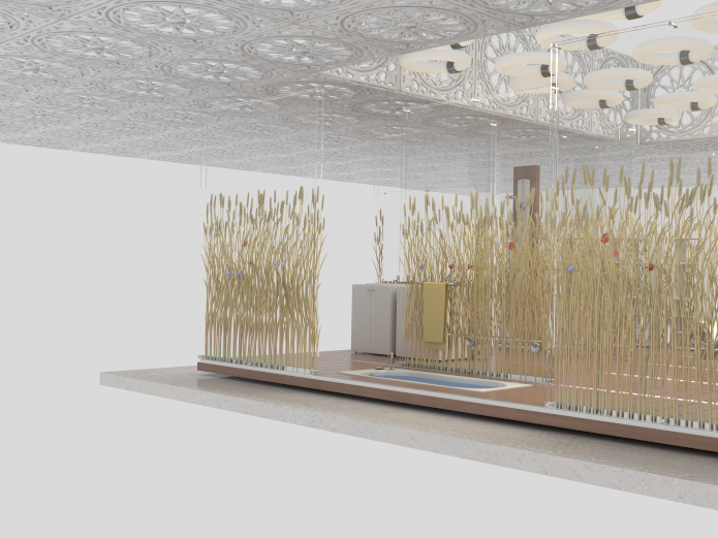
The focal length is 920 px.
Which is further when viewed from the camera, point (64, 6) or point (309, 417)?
point (309, 417)

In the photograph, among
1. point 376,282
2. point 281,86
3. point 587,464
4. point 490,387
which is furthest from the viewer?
point 376,282

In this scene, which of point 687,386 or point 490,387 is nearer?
point 687,386

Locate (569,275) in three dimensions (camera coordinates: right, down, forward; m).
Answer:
(1.47, 0.04, 6.39)

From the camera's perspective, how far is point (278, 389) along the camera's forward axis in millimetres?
8527

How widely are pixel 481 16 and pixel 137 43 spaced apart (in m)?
2.89

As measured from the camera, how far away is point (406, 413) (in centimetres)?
724

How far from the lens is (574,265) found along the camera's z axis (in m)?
6.36

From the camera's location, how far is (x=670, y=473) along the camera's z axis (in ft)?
17.1

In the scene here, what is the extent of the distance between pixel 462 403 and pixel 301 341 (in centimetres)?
192

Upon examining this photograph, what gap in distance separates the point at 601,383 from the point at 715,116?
189 cm

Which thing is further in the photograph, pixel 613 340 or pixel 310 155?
pixel 310 155

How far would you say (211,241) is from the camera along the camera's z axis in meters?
9.44

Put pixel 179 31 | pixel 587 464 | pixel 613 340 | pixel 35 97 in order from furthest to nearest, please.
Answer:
pixel 35 97 → pixel 179 31 → pixel 613 340 → pixel 587 464

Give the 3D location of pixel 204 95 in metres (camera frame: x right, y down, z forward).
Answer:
(-1.65, -1.85, 9.75)

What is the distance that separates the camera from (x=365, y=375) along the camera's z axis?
8319 millimetres

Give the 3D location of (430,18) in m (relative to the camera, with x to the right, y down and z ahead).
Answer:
(0.52, -1.83, 6.66)

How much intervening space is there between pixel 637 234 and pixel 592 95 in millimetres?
1027

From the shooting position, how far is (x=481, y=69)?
1040cm

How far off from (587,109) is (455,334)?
2798mm

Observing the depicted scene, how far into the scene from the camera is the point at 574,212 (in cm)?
637

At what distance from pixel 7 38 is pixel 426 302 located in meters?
4.38

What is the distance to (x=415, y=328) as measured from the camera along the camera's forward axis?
9.08m
